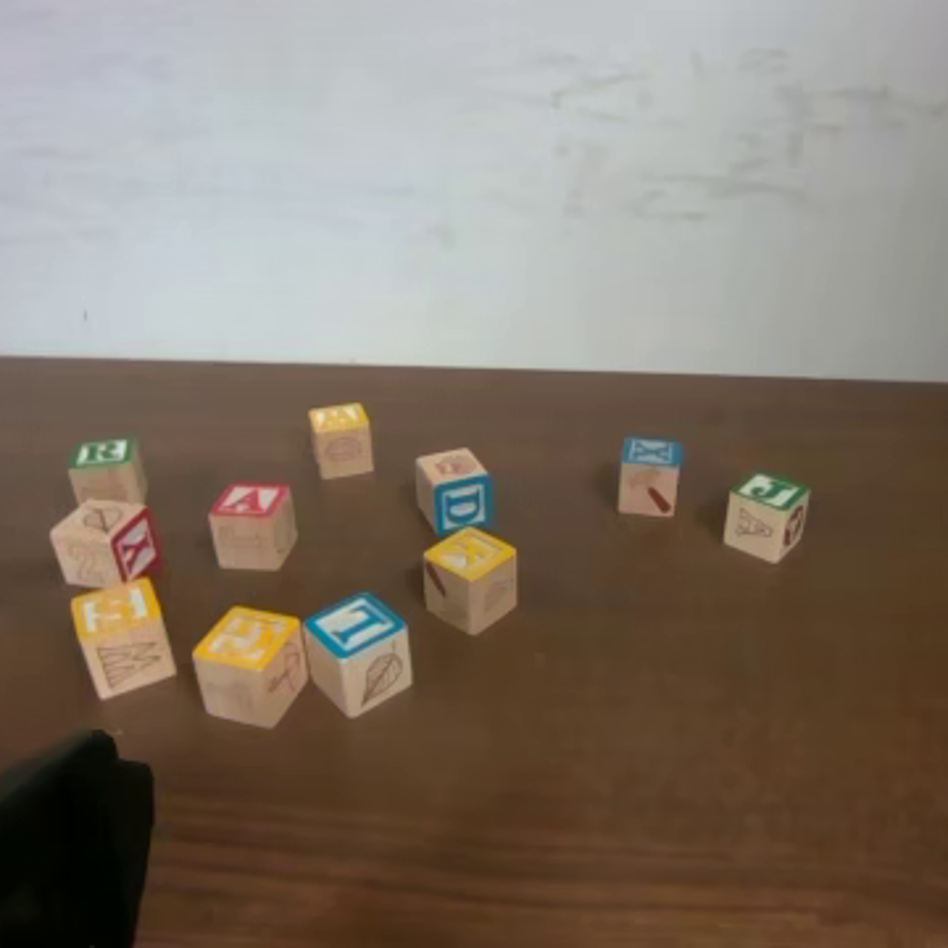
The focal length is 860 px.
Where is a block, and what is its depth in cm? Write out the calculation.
Pixel: (354, 633)
Edges: (335, 605), (384, 702)
Span in pixels = sqrt((384 - 335)^2 + (702 - 605)^2) = 109 px
Physical span ≈ 4.3 cm
Distance = focal length * physical span / span in pixels = 860 * 4.3 / 109 = 33.9 cm
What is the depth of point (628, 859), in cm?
28.2
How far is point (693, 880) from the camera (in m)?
0.275
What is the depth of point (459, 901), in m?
0.268
